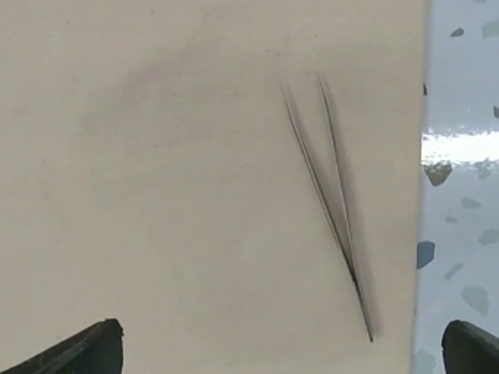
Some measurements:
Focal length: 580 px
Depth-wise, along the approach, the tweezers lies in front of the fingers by 10.4 cm.
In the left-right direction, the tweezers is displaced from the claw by 2.9 cm to the right.
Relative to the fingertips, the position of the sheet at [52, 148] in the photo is higher.
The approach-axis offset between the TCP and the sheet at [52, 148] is 12.9 cm.
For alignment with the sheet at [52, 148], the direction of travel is left.
